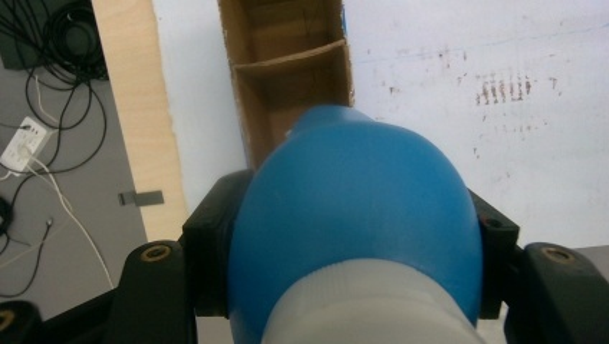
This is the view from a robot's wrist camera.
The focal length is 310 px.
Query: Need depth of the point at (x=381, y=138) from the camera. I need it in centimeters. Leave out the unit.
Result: 7.8
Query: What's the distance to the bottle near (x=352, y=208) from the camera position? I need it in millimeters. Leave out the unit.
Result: 67
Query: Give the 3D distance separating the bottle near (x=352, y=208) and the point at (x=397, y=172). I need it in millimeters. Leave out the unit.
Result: 14
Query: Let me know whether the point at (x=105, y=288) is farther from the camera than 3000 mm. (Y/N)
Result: N.
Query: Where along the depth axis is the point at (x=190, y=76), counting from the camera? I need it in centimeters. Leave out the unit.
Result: 43.2
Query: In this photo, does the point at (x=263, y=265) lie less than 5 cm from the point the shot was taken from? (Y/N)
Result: N.
